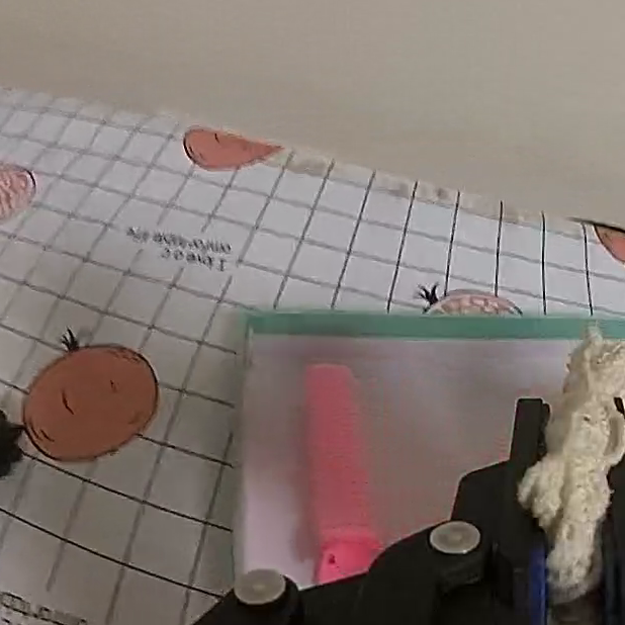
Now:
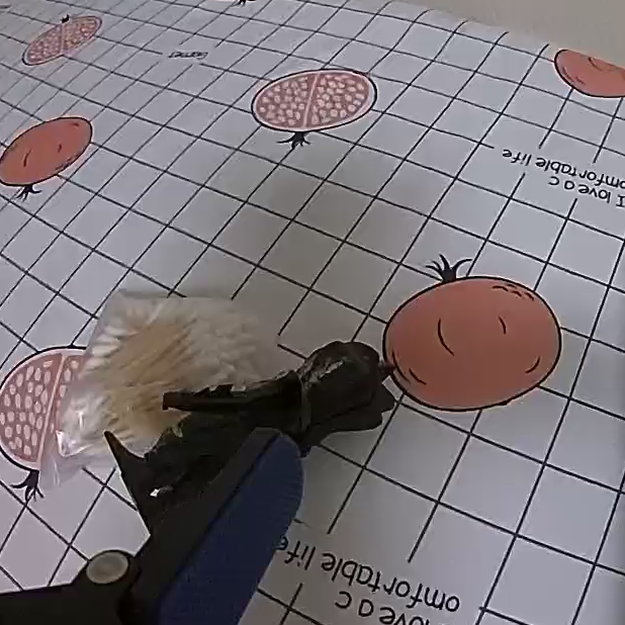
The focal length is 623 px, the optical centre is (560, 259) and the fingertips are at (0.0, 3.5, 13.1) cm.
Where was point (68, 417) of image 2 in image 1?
out of view
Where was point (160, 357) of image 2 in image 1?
out of view
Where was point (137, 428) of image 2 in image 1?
out of view
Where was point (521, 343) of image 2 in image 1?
[126, 399]
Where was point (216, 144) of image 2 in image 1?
out of view
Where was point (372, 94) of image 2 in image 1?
[31, 188]
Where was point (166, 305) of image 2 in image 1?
out of view
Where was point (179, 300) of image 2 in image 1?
out of view
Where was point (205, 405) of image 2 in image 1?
out of view
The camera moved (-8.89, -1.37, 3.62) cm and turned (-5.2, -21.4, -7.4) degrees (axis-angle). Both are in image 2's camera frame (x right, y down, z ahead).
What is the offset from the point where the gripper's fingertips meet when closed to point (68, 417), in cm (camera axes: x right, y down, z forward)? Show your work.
Match in image 1: out of view, so can't triangulate
Depth by eye: about 16.2 cm
Right of the camera: about -17.2 cm
Down from the camera: about 5.5 cm
From the fingertips = (right, down, depth) - fingertips = (-17.2, 5.5, 16.2) - (0.0, 3.5, 13.1) = (-17.2, 2.0, 3.1) cm
Between the fingers? no
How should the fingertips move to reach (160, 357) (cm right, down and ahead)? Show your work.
Match in image 1: out of view, so can't triangulate
Depth by eye: about 18.7 cm
Right of the camera: about -14.3 cm
Down from the camera: about 3.5 cm
From the fingertips = (right, down, depth) - fingertips = (-14.3, 3.5, 18.7) - (0.0, 3.5, 13.1) = (-14.3, 0.0, 5.6) cm
Between the fingers? no
